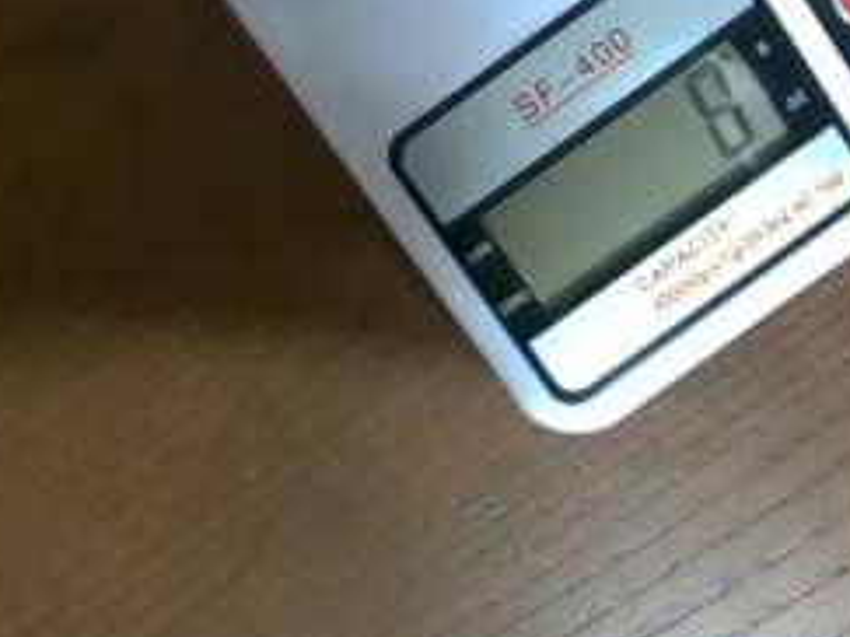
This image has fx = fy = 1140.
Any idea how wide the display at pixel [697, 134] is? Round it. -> 2 cm
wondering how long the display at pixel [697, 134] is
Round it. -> 5 cm
